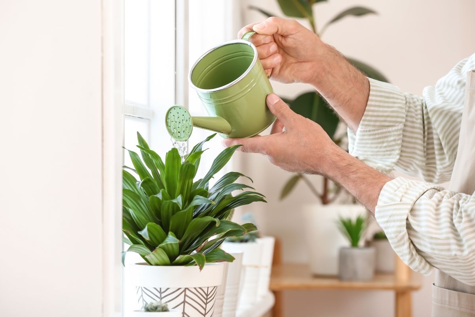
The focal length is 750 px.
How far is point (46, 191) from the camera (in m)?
1.004
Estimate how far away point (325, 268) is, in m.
2.300
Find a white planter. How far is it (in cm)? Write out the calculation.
Position in the image: (246, 271)
Endpoints: (244, 242), (249, 307)
Apparent size = √((249 - 244)² + (307 - 242)²) = 65 px
True size ≈ 15.1 cm
Distance from the camera = focal length × true size / apparent size = 750 × 15.1 / 65 = 174.2 cm
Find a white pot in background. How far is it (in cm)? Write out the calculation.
Position in the image: (325, 235)
Endpoints: (318, 274), (332, 205)
Apparent size = √((332 - 318)² + (274 - 205)²) = 70 px
True size ≈ 21.7 cm
Distance from the camera = focal length × true size / apparent size = 750 × 21.7 / 70 = 232.5 cm
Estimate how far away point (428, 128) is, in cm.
153.9
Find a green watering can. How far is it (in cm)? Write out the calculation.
Position in the image: (226, 93)
Endpoints: (183, 140), (257, 51)
Apparent size = √((257 - 183)² + (140 - 51)²) = 116 px
True size ≈ 18.8 cm
Distance from the camera = focal length × true size / apparent size = 750 × 18.8 / 116 = 121.6 cm
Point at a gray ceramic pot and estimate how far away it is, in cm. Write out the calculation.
Position in the image: (356, 264)
Endpoints: (338, 270), (375, 256)
Apparent size = √((375 - 338)² + (270 - 256)²) = 40 px
True size ≈ 11.6 cm
Distance from the camera = focal length × true size / apparent size = 750 × 11.6 / 40 = 217.5 cm
